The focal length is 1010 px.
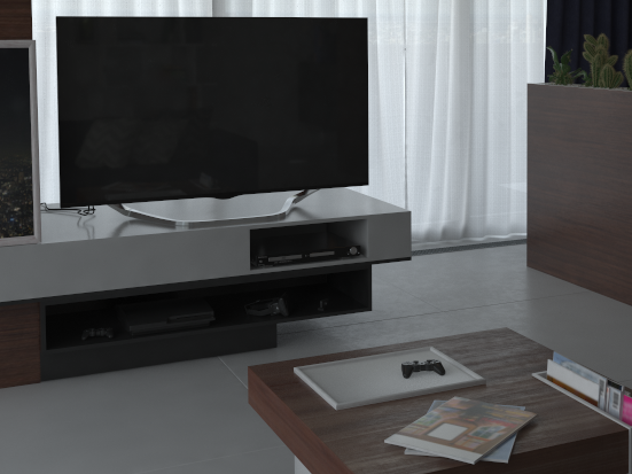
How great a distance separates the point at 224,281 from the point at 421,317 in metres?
0.98

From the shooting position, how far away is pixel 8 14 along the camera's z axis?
3.51 meters

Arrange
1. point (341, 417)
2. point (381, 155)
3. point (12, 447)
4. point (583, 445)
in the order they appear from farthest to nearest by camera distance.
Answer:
point (381, 155)
point (12, 447)
point (341, 417)
point (583, 445)

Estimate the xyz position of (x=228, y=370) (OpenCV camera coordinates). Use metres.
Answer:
(-0.31, 0.48, 3.85)

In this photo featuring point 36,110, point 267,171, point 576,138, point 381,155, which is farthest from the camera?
point 381,155

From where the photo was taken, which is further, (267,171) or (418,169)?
(418,169)

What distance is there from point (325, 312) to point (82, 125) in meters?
1.17

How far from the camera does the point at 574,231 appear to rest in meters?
4.88

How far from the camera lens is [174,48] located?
3.88 meters

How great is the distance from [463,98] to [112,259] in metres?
2.74

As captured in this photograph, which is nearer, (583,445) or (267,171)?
(583,445)

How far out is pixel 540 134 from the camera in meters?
5.07

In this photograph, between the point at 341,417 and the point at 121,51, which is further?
the point at 121,51

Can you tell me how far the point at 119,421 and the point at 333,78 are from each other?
1570 mm

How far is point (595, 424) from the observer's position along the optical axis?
2.32 metres

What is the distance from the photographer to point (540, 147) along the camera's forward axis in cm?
508

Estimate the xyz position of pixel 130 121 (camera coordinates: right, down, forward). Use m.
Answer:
(-0.70, -0.44, 3.87)

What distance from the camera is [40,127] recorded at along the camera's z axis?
5072 mm

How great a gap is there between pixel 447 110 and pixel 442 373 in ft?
11.1

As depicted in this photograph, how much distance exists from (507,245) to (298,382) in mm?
3394

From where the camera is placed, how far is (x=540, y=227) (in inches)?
203

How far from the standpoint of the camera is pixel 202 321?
12.8 ft

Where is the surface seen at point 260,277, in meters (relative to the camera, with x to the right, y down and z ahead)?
(-0.21, 0.15, 3.95)
